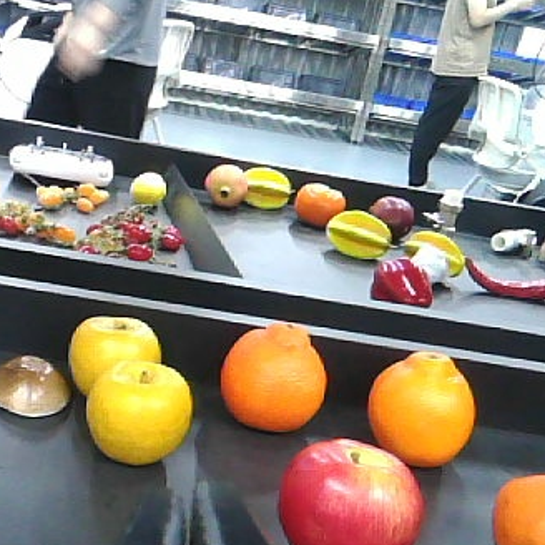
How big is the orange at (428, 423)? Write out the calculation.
True size ~ 9.6 cm
Edge pixels: (394, 364), (450, 460)
Size in the image = sqrt((450 - 394)**2 + (460 - 364)**2) = 111 px
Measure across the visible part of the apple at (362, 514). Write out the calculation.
True size ~ 9.5 cm
Edge pixels: (282, 482), (417, 536)
Size in the image = sqrt((417 - 282)**2 + (536 - 482)**2) = 145 px
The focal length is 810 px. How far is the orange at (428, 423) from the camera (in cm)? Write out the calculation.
Depth = focal length * true size / size in the image = 810 * 9.6 / 111 = 70.1 cm
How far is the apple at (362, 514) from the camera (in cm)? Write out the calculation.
Depth = focal length * true size / size in the image = 810 * 9.5 / 145 = 53.1 cm
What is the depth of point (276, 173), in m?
1.538
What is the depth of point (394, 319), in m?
0.901
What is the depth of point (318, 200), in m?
1.456
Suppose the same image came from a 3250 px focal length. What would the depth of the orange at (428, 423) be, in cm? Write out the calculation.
Depth = focal length * true size / size in the image = 3250 * 9.6 / 111 = 281.1 cm
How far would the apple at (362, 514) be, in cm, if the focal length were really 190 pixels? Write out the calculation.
Depth = focal length * true size / size in the image = 190 * 9.5 / 145 = 12.4 cm
